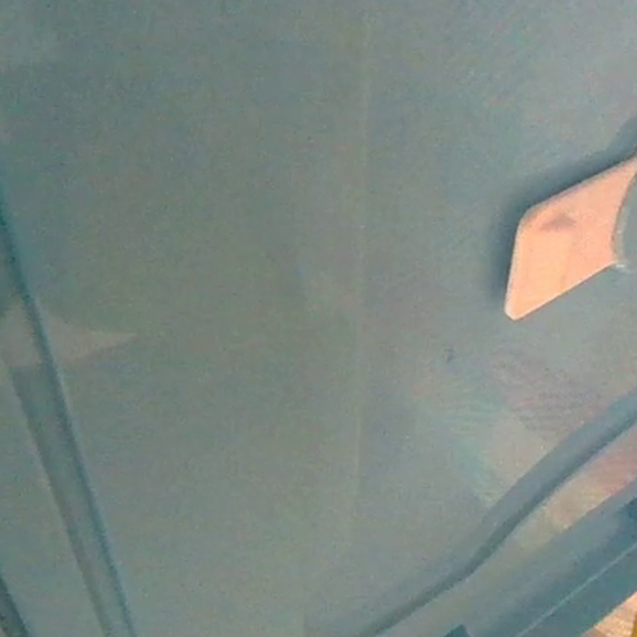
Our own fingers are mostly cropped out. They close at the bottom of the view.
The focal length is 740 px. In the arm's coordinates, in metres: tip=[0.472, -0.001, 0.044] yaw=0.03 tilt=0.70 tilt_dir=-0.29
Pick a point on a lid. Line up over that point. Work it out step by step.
Lid: at (271, 279)
Spot straight below the gripper: (228, 551)
Gap right in the image ≈ 0.009 m
Gap up in the image ≈ 0.041 m
Image right, in the arm's axes = (cos(yaw), sin(yaw)) = (cos(0.03), sin(0.03)) = (1.000, 0.030)
Image up, in the arm's axes = (-sin(yaw), cos(yaw)) = (-0.030, 1.000)
Move = gap right × image right + gap up × image up = 0.009 × (1.000, 0.030) + 0.041 × (-0.030, 1.000) = (0.008, 0.041) m
New position = tip + move = (0.472, -0.001) + (0.008, 0.041) = (0.480, 0.040) m
Length of the move = √(0.008² + 0.041²) = 0.042 m
Lined up already (within 0.02 m)? 0.042 ≥ 0.02, so no
